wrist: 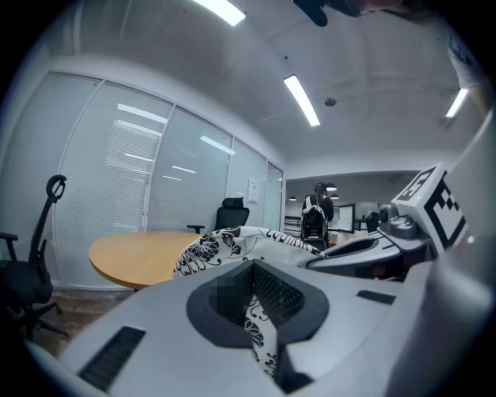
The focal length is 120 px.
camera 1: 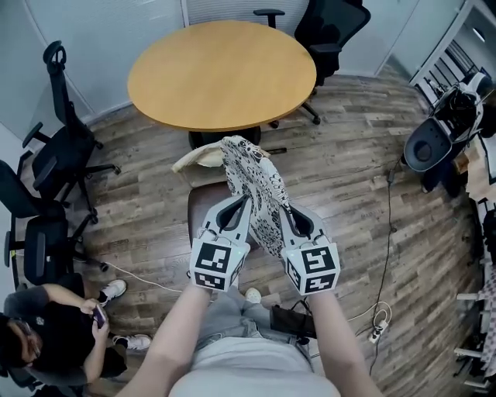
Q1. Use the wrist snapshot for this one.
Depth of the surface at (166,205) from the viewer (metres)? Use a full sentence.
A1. The surface at (166,205) has a depth from the camera of 1.20 m.

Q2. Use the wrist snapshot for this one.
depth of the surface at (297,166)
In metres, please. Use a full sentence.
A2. Along the camera's viewing axis, the surface at (297,166) is 3.28 m out.

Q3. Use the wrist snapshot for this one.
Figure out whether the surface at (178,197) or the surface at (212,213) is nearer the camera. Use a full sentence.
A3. Between the surface at (212,213) and the surface at (178,197), the lens is nearest to the surface at (178,197).

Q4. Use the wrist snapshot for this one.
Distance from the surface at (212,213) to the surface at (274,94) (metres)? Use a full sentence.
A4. The surface at (212,213) lies at a distance from the surface at (274,94) of about 2.80 m.

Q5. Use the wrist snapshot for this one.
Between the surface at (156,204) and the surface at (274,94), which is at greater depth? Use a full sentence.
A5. Depth comparison of the surface at (156,204) and the surface at (274,94): the farther is the surface at (274,94).

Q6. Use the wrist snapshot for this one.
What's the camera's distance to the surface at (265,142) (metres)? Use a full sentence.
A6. The camera sees the surface at (265,142) at a depth of 2.77 m.

